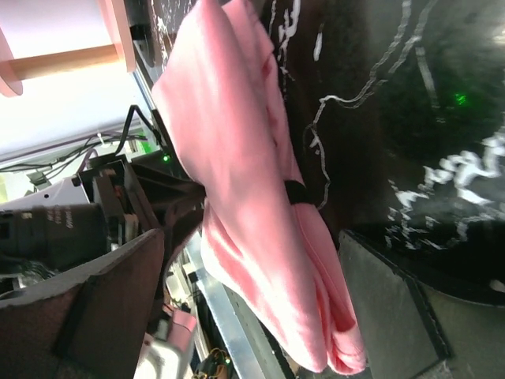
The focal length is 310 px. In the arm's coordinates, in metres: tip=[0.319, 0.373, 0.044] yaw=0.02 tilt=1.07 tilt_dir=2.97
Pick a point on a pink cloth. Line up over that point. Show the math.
Pink cloth: at (269, 249)
Where the gripper would land: (268, 226)
Offset right in the picture ≈ 0.007 m
Offset up in the picture ≈ -0.008 m
Picture right, in the arm's axes = (cos(yaw), sin(yaw)) = (cos(0.02), sin(0.02)) = (1.000, 0.020)
Picture up, in the arm's axes = (-sin(yaw), cos(yaw)) = (-0.020, 1.000)
Move = offset right × picture right + offset up × picture up = 0.007 × (1.000, 0.020) + (-0.008) × (-0.020, 1.000) = (0.007, -0.008) m
Target = tip + move = (0.319, 0.373) + (0.007, -0.008) = (0.326, 0.365) m
Length of the move = √(0.007² + (-0.008)²) = 0.011 m
Lined up already (within 0.02 m)? 0.011 < 0.02, so yes
